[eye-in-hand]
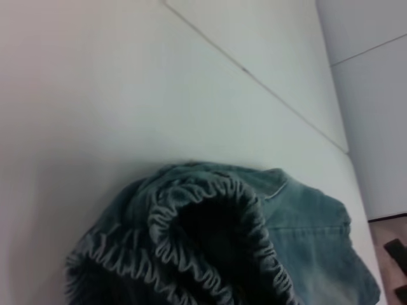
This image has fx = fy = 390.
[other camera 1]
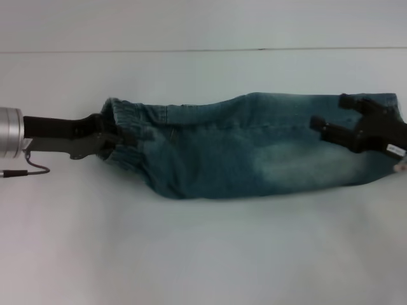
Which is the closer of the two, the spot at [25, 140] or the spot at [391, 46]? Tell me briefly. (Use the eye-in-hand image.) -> Going with the spot at [25, 140].
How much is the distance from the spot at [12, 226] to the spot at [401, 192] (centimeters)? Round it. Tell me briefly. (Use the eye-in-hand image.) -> They're about 81 centimeters apart.
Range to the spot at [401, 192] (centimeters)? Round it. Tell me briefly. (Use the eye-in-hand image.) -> I'd estimate 82 centimeters.
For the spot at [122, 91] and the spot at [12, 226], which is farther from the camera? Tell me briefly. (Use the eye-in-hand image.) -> The spot at [122, 91], I'd say.
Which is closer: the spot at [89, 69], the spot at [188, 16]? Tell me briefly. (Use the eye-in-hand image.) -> The spot at [89, 69] is closer to the camera.
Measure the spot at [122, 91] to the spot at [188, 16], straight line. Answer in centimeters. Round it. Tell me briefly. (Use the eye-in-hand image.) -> Estimated: 17 centimeters.
